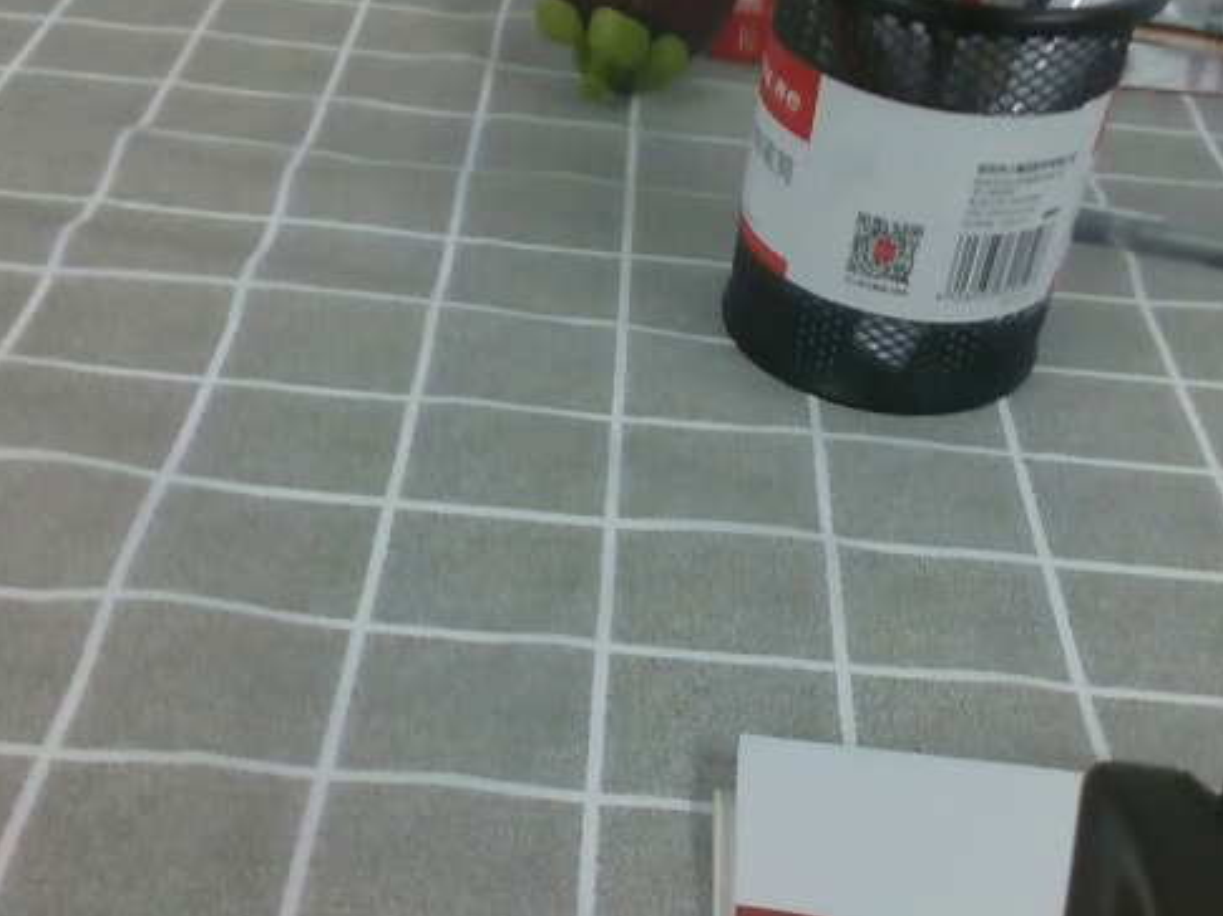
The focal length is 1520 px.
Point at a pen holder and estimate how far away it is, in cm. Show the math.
Location: (924, 142)
Edges: (753, 142), (1085, 183)
Span in pixels = √((1085 − 753)² + (183 − 142)²) = 335 px
Physical span ≈ 7.8 cm
Distance = focal length × physical span / span in pixels = 1520 × 7.8 / 335 = 35.4 cm
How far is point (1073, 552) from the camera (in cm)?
34.5
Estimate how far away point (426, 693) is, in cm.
29.5
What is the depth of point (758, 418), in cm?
37.4
